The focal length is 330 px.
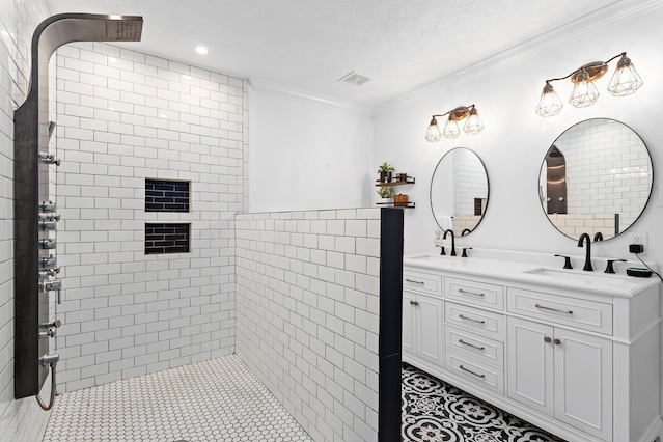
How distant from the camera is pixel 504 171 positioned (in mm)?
2848

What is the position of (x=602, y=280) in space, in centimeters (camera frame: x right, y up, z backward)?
(170, -37, -206)

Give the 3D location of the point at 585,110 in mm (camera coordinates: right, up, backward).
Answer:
(1824, 793, -2362)

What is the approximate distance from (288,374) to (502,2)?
2848mm

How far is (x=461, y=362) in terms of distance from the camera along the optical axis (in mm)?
2436

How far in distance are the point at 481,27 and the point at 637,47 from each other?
0.97m

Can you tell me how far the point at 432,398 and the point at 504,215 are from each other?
161 cm

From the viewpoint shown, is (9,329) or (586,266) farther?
(586,266)

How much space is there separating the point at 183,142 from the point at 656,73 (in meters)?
3.52

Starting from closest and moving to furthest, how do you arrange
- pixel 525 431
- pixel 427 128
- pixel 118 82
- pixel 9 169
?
pixel 9 169, pixel 525 431, pixel 118 82, pixel 427 128

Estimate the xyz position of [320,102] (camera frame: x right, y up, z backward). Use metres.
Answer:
(-0.13, 1.40, -3.89)

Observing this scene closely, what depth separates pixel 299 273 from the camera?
2107mm

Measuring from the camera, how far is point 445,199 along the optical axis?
3.36 m

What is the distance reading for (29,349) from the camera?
1.40m

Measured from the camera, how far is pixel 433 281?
2637 millimetres

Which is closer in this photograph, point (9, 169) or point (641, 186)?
point (9, 169)

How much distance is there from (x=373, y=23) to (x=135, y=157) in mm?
2193

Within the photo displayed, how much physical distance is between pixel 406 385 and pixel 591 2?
2.98 m

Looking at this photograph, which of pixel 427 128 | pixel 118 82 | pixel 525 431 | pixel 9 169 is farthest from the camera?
pixel 427 128

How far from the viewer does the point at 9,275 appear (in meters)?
1.31

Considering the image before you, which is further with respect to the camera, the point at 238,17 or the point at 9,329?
the point at 238,17

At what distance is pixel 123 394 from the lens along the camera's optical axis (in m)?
2.49

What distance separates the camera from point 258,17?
7.73 ft
